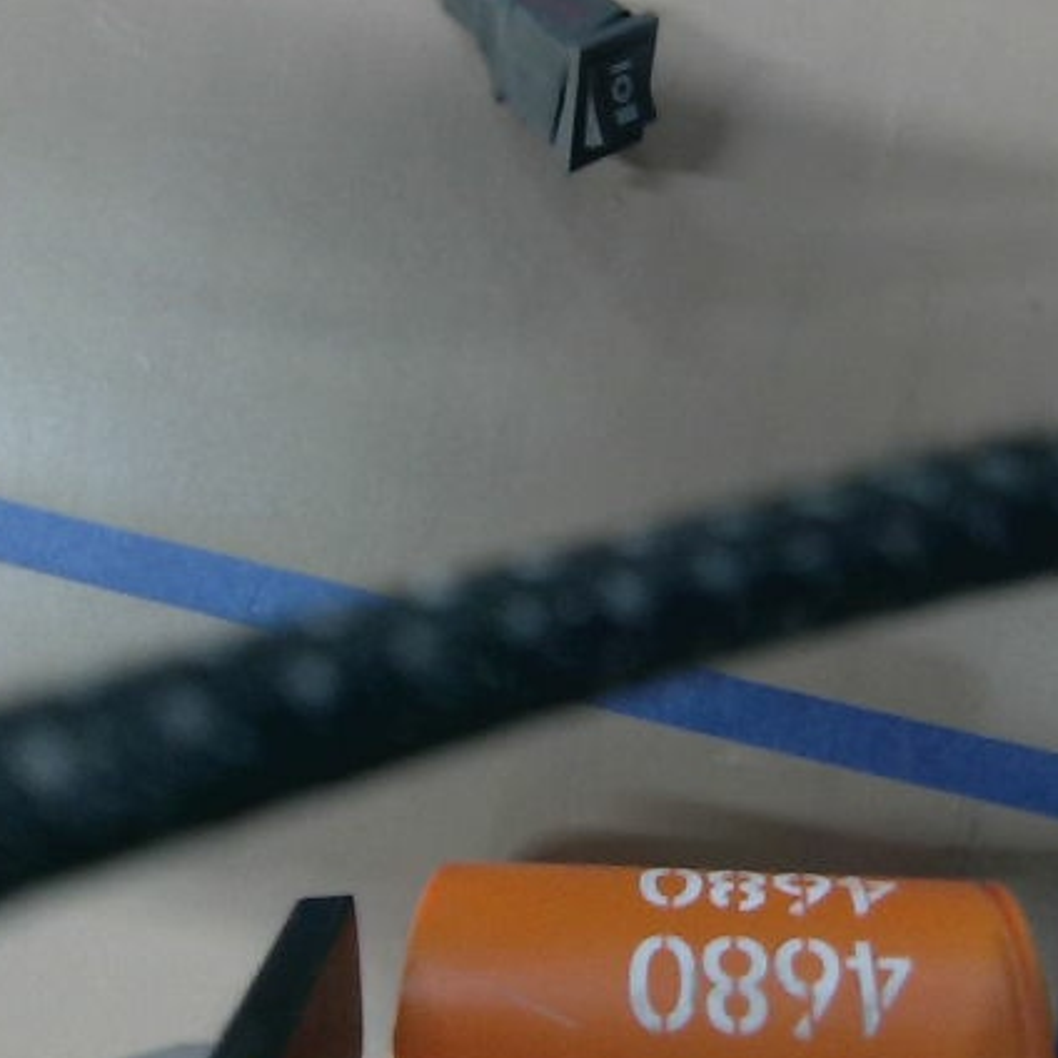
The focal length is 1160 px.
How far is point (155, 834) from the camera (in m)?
0.189
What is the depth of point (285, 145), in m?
0.187
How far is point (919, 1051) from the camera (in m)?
0.133
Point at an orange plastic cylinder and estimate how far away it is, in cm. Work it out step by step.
Pixel: (582, 981)
Endpoints: (405, 980), (1041, 980)
Apparent size = 1041 - 405 = 636 px
Physical size ≈ 7.6 cm
Distance from the camera = focal length × physical size / apparent size = 1160 × 7.6 / 636 = 13.9 cm
